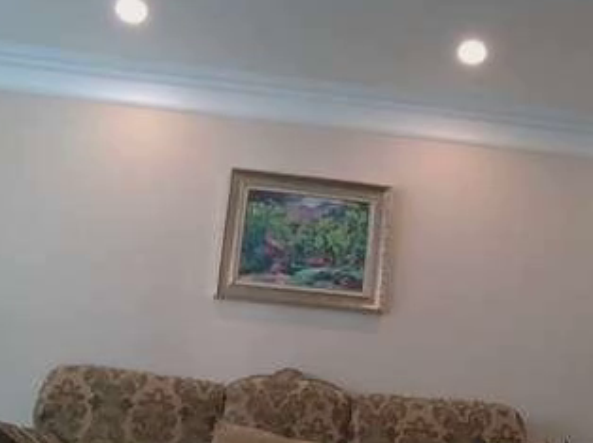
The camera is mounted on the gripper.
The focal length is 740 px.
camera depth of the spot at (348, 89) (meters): 3.86
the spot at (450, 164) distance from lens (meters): 3.79
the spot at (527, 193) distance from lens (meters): 3.75
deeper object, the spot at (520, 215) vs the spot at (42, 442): spot at (520, 215)
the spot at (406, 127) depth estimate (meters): 3.84
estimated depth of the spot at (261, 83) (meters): 3.86
